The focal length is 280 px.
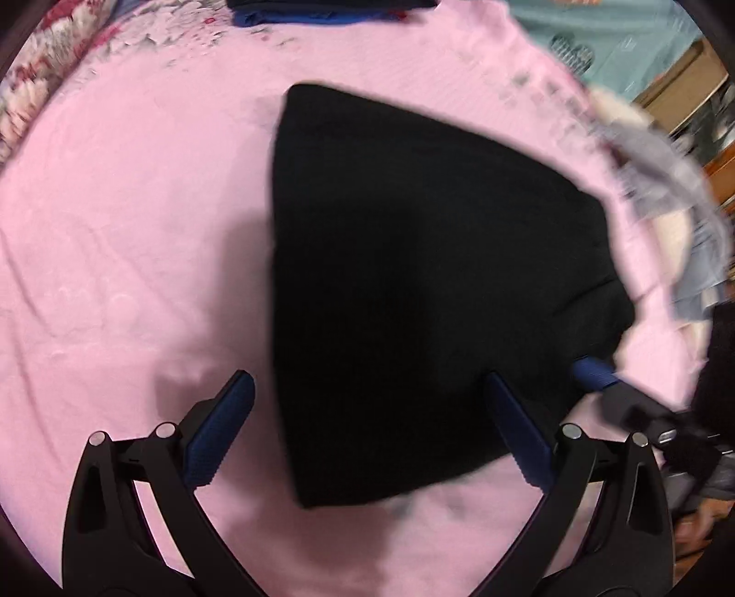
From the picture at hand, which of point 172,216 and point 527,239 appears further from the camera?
point 527,239

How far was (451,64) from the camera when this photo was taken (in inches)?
9.86

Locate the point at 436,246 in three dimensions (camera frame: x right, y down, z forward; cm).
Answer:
(3.5, -2.3, 13.8)

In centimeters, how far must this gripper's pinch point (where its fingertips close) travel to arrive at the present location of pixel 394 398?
2.2

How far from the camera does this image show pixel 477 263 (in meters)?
0.140

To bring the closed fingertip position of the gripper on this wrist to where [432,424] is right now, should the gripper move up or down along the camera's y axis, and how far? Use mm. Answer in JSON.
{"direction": "down", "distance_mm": 24}

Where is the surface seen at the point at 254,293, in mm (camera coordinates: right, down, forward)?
(-57, 0, 136)

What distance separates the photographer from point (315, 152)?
0.470ft

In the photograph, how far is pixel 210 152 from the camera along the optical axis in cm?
14.5

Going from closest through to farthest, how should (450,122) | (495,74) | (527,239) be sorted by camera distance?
1. (527,239)
2. (450,122)
3. (495,74)

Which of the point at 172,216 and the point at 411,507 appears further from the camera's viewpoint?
the point at 172,216

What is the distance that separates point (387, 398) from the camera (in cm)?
11.6

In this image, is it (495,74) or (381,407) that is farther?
(495,74)

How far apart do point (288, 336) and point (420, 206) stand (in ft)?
0.303

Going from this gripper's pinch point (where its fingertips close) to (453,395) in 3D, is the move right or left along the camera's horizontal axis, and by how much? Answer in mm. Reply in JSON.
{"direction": "right", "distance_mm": 39}

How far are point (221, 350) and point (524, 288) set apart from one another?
0.538 ft

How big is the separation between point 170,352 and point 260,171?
115 mm

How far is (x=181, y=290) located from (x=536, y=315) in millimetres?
193

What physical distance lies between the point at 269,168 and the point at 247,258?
2.39 inches

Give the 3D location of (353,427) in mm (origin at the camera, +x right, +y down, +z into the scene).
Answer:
(-6, 58, 112)

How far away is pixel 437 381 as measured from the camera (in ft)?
0.393

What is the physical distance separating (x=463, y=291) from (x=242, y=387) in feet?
0.360

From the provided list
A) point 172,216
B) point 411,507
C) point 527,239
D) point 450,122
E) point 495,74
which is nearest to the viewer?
point 411,507

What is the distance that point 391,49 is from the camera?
8.88 inches

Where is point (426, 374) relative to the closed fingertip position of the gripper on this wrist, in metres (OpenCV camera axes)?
(0.027, 0.002, -0.011)

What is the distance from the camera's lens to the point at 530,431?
0.226 ft

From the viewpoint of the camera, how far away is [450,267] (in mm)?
136
